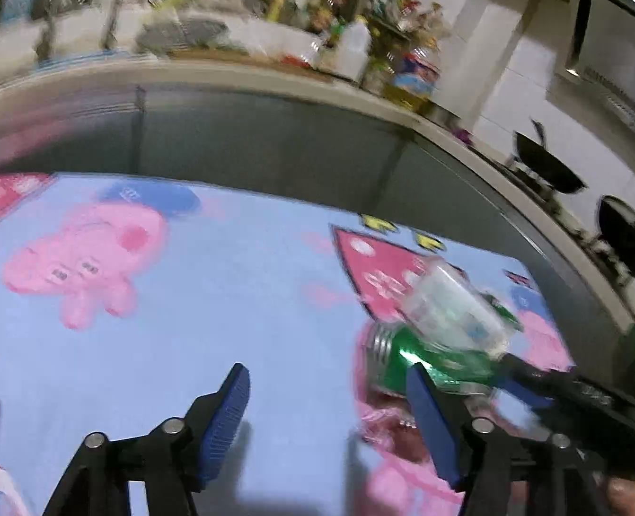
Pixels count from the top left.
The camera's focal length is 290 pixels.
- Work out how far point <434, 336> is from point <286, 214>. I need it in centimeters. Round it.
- Roughly 21 cm.
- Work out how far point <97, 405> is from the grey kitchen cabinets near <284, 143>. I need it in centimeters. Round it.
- Best guess: 63 cm.
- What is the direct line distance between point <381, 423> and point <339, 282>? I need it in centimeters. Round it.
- ~14 cm
